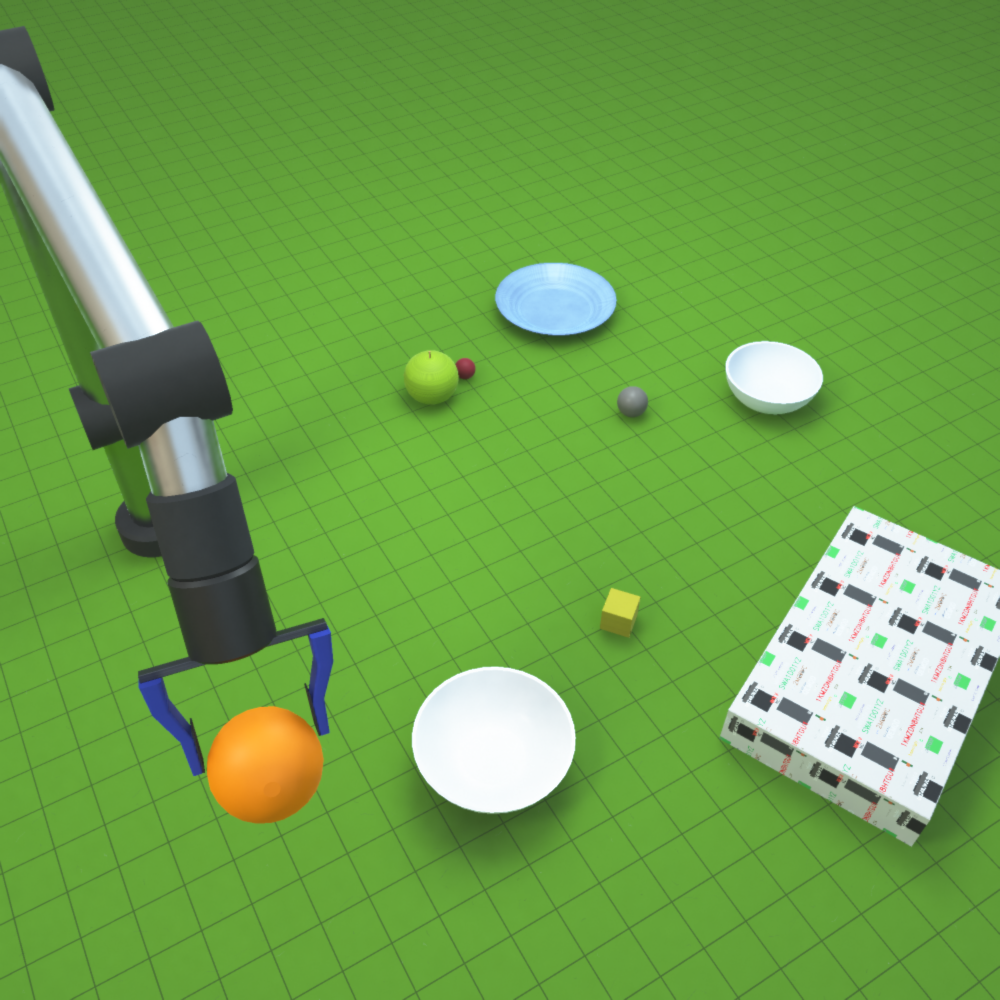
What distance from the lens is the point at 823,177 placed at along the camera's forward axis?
5.687 feet

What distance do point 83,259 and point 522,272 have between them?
2.894 feet

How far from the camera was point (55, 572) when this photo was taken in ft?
3.74

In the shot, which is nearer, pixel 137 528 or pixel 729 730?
pixel 729 730

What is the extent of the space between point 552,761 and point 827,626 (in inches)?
12.27

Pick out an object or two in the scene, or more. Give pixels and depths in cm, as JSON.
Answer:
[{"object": "box", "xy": [875, 674], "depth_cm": 99.0}, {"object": "ball", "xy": [465, 368], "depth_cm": 134.9}]

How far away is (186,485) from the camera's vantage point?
0.67m

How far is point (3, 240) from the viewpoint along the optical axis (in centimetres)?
159.0

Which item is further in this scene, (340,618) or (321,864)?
(340,618)

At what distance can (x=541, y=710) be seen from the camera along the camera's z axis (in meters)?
1.00

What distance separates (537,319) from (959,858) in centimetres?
86.8

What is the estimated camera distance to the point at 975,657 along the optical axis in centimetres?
100.4

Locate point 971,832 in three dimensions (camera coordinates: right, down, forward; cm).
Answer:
(43.4, 30.6, 93.9)

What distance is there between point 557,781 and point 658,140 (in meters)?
1.28

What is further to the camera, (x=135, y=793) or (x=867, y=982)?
(x=135, y=793)

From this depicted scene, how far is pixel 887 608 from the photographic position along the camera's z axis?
104.5cm

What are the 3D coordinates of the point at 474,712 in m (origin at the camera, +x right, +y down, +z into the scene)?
(-0.025, 0.211, 1.012)

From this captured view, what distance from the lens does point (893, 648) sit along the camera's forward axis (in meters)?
1.01
